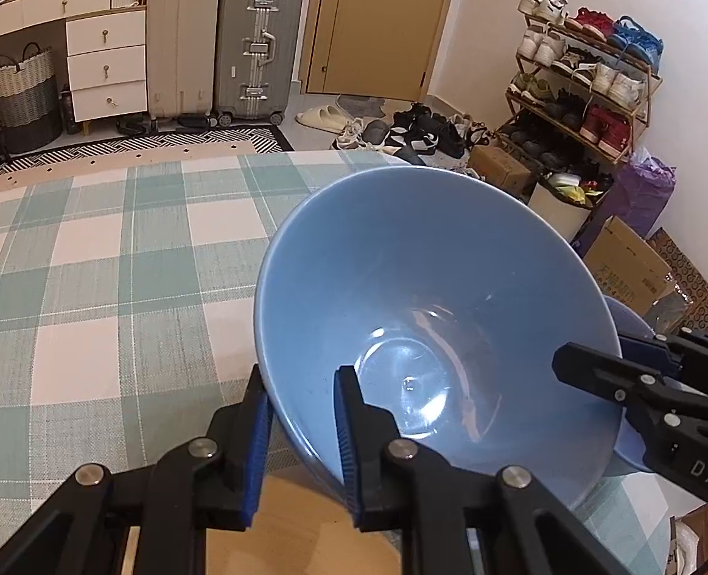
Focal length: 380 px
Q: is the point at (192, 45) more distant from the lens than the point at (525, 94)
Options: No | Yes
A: No
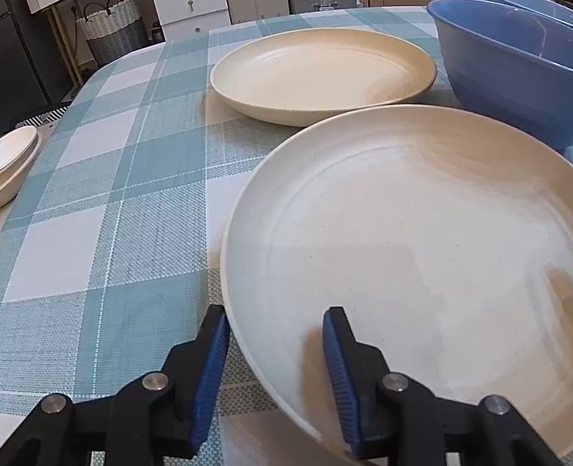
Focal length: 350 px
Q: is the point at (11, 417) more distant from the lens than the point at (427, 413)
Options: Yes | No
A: Yes
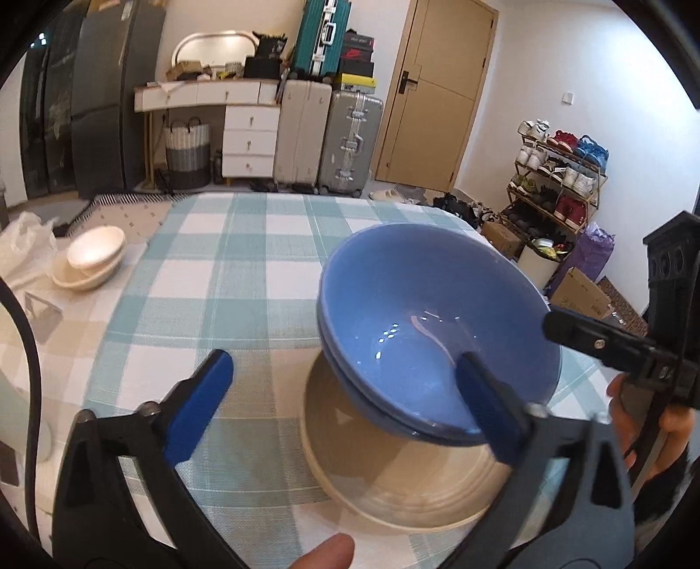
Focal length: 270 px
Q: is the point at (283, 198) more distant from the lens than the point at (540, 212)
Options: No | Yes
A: No
